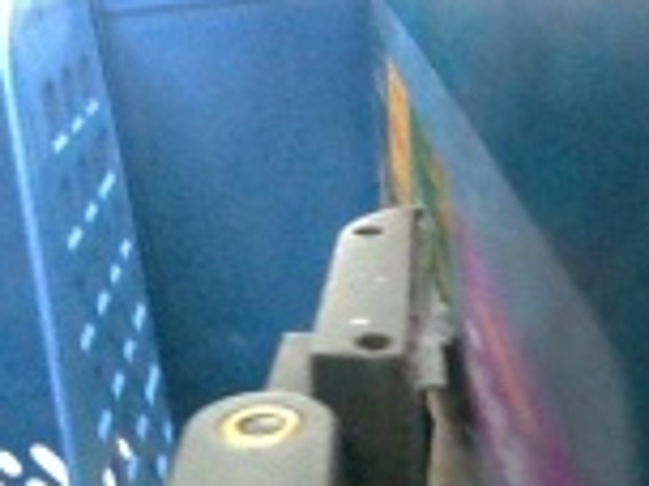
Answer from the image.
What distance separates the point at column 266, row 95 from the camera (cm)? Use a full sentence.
The point at column 266, row 95 has a depth from the camera of 25.8 centimeters.
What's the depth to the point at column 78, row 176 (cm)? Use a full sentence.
The point at column 78, row 176 is at a depth of 21.0 centimeters.
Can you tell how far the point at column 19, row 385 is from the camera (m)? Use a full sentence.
From where the picture was taken, the point at column 19, row 385 is about 0.285 meters away.
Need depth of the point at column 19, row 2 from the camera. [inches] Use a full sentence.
The point at column 19, row 2 sits 7.3 inches from the camera.
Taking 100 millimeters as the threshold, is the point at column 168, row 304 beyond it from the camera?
Yes
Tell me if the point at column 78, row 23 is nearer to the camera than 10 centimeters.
No
